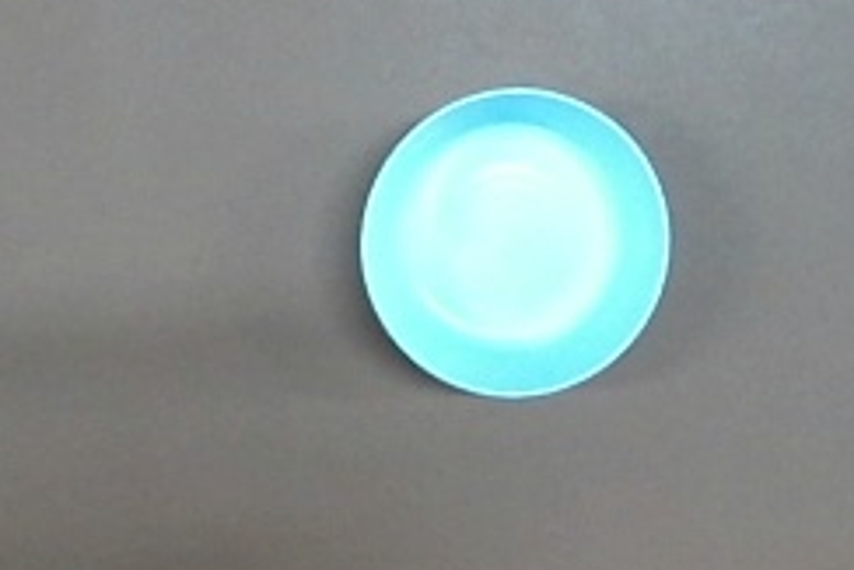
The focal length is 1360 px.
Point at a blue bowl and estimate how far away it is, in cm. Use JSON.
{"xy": [516, 246], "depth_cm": 56.5}
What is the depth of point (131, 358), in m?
0.586
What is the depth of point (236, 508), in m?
0.599
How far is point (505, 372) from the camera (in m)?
0.565
